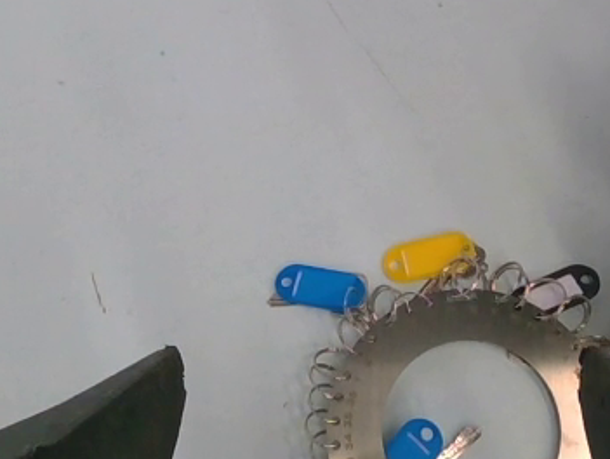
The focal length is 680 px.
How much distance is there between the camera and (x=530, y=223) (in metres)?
0.358

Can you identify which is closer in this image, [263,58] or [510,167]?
[510,167]

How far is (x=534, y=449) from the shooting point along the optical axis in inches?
12.22

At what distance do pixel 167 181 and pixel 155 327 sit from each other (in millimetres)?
88

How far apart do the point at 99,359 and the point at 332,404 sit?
0.422ft

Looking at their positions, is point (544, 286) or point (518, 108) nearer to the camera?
point (544, 286)

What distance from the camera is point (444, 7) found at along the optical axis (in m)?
0.425

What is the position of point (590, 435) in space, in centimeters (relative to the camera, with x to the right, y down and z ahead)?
(6.0, 4.4, 13.5)

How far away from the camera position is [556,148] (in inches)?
14.70

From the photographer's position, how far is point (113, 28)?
1.511ft

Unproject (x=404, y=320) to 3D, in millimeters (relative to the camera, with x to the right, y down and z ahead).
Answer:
(51, 46, 341)

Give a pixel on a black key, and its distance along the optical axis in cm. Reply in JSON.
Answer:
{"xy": [565, 286], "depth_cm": 33.8}

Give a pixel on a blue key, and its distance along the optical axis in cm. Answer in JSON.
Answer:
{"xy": [320, 286], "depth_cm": 35.8}

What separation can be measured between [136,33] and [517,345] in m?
0.306

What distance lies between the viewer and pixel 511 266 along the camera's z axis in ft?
1.148

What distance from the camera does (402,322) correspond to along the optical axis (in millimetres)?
341

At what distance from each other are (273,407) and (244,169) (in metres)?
0.139

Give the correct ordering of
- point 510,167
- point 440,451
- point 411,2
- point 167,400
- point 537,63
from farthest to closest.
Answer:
point 411,2 → point 537,63 → point 510,167 → point 440,451 → point 167,400

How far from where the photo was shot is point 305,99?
0.415 m

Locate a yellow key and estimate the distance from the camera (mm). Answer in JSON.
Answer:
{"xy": [428, 254], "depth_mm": 357}
